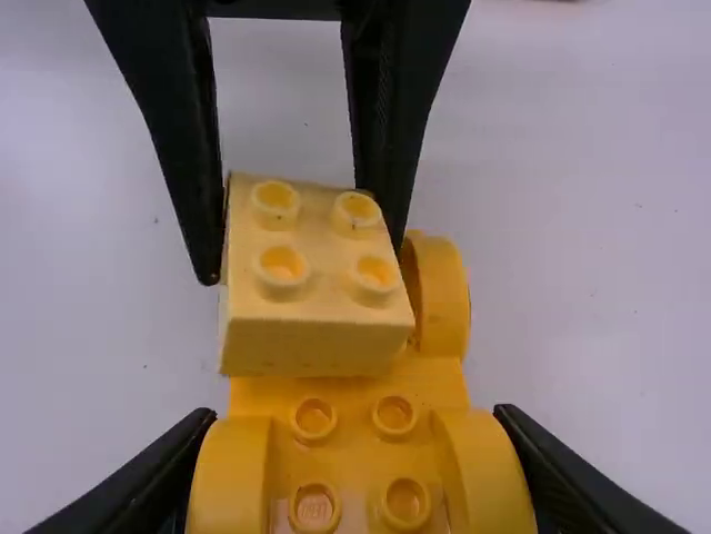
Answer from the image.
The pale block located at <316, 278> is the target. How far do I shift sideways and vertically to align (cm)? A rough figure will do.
1 cm left and 4 cm up
